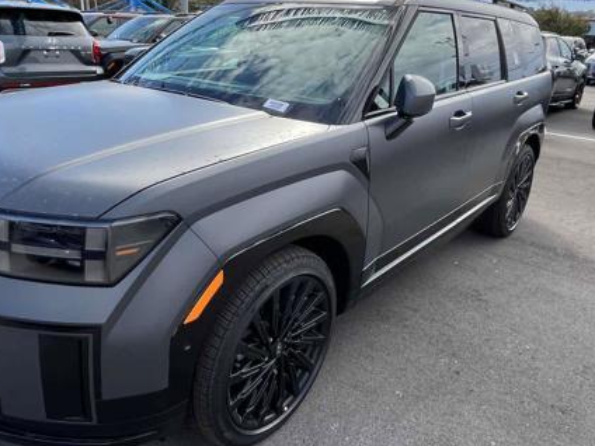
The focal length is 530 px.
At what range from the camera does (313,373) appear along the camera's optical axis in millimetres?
2478

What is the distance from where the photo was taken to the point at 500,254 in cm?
439

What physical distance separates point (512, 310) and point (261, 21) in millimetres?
2392

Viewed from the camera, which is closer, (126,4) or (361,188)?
(361,188)

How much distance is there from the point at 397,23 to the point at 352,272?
1.28 meters

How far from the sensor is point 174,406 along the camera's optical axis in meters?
1.79

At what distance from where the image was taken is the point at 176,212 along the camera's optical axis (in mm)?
1630

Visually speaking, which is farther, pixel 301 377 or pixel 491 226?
pixel 491 226

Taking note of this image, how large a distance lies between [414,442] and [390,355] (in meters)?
0.63

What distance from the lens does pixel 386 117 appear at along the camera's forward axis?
2.52m

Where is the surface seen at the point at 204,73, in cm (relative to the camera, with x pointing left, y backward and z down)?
(50, -278, -80)

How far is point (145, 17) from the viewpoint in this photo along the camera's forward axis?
439 inches

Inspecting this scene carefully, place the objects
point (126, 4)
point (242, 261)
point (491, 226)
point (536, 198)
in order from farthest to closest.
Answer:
point (126, 4) → point (536, 198) → point (491, 226) → point (242, 261)

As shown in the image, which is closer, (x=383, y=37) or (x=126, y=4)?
(x=383, y=37)

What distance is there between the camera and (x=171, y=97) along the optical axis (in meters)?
2.55

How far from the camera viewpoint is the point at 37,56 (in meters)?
6.87

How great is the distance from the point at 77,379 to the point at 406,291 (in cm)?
250

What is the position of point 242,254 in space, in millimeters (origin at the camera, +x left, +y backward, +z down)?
(189, -1803, 105)

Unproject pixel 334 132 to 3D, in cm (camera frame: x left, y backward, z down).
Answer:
(-16, -224, -38)

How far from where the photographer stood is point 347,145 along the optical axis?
2277 millimetres

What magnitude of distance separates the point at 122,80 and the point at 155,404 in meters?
2.01

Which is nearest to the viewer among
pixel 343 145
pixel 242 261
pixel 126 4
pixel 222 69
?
pixel 242 261

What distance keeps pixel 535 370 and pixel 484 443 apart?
72 centimetres
